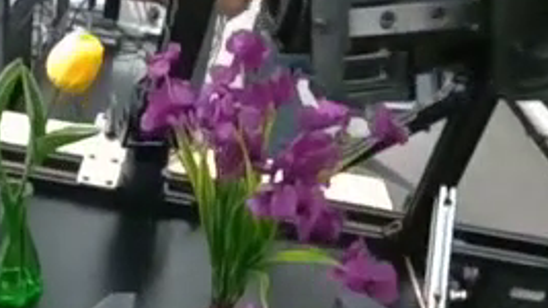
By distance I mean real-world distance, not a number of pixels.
Can you estimate how far the spot at pixel (177, 23) is from the spot at pixel (15, 19)? No need to be exact. 150 cm
Estimate the camera's range to the spot at pixel (177, 23). No need to be exact. 66 cm
Between the spot at pixel (429, 130) and the spot at pixel (21, 29), how far is it? No need to be exact. 170 cm
For this image, determine the depth of the spot at pixel (386, 91). No need to be exact. 25 cm
Estimate how far from the lens the spot at pixel (15, 19) is. No need to be exact. 197 cm
Is the spot at pixel (216, 216) out past 70 cm from the camera? Answer yes or no. no
